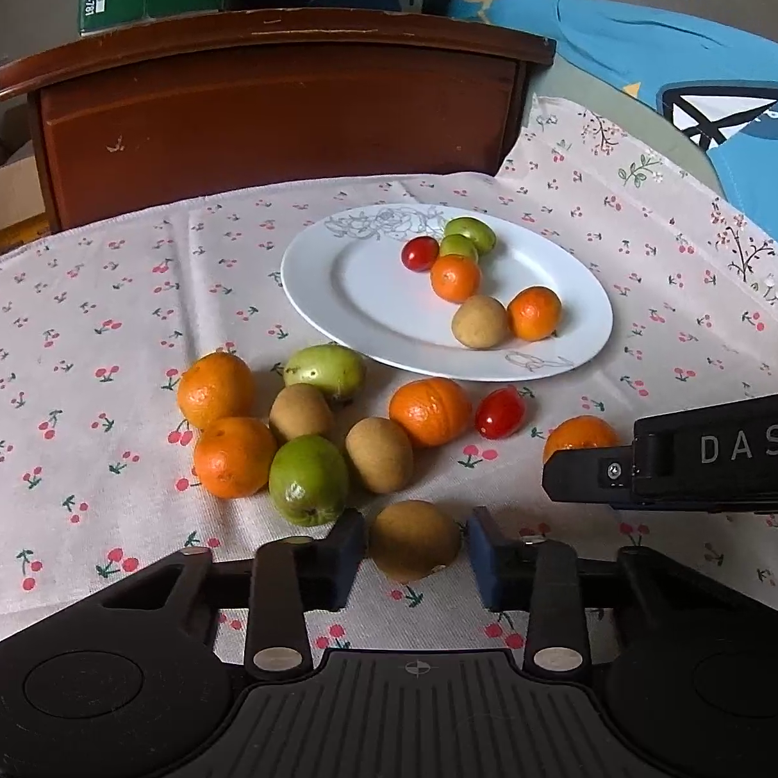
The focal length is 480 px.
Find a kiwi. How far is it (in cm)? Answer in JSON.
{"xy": [413, 538], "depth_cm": 14.4}
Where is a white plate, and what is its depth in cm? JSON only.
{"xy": [348, 284], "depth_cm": 27.9}
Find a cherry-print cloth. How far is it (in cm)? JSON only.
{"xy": [50, 475], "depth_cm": 16.3}
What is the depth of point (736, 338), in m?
0.298
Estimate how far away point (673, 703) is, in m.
0.047
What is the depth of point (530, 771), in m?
0.040
